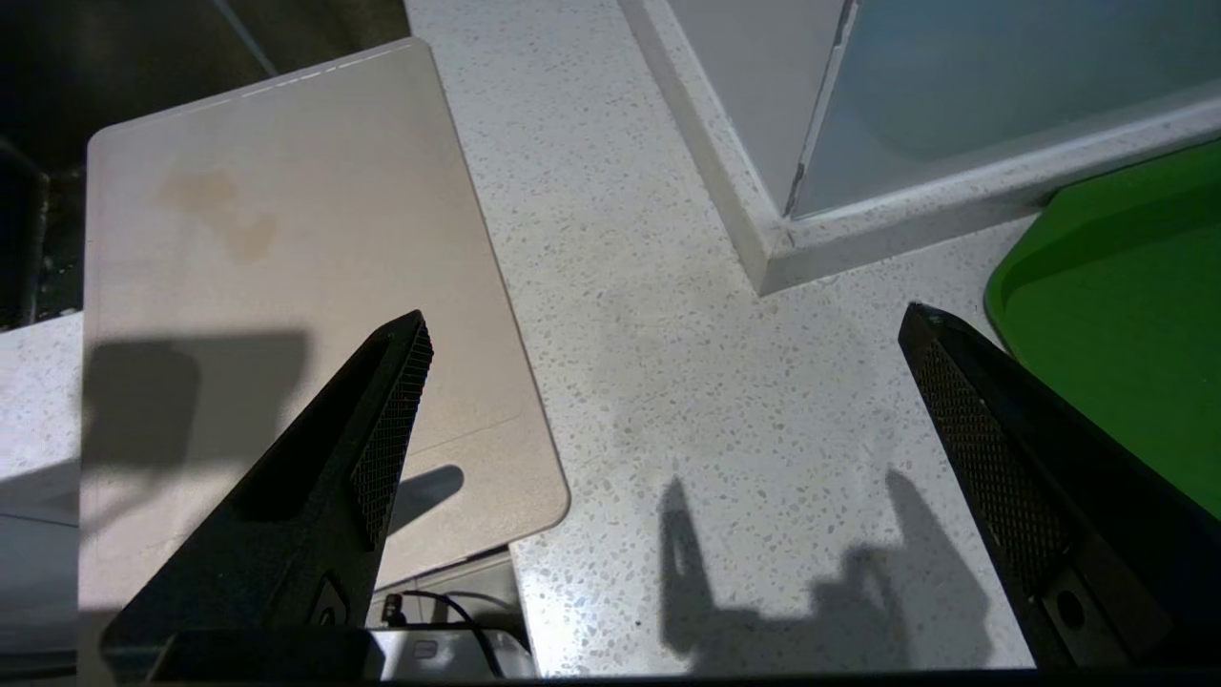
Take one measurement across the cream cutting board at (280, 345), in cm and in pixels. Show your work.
Real size ≈ 25.3 cm
Endpoints: (81, 405), (502, 280)
Size in pixels = √((502 - 81)² + (405 - 280)²) = 439 px
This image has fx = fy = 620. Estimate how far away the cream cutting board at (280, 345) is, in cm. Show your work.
Depth = focal length · real size / size in pixels = 620 · 25.3 / 439 = 35.7 cm
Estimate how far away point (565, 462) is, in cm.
32.1
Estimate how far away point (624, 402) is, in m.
0.334
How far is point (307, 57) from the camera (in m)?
0.702
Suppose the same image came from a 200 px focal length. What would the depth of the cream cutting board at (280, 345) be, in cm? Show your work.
Depth = focal length · real size / size in pixels = 200 · 25.3 / 439 = 11.5 cm
